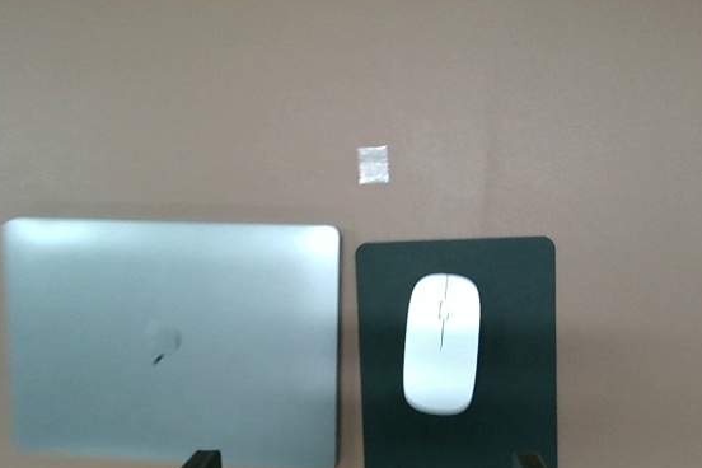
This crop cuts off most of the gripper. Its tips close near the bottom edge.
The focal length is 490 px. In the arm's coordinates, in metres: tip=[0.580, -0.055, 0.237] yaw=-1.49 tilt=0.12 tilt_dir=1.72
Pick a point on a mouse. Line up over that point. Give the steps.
Mouse: at (441, 341)
Going straight down, the gripper lands at: (421, 325)
Offset right in the image ≈ 0.017 m
Offset up in the image ≈ -0.013 m
Image right, in the arm's axes = (cos(yaw), sin(yaw)) = (cos(-1.49), sin(-1.49)) = (0.081, -0.997)
Image up, in the arm's axes = (-sin(yaw), cos(yaw)) = (0.997, 0.081)
Move = offset right × image right + offset up × image up = 0.017 × (0.081, -0.997) + (-0.013) × (0.997, 0.081) = (-0.012, -0.018) m
Target = tip + move = (0.580, -0.055) + (-0.012, -0.018) = (0.568, -0.073) m
Distance to move = √((-0.012)² + (-0.018)²) = 0.022 m
Lined up already (within 0.02 m)? 0.022 ≥ 0.02, so no
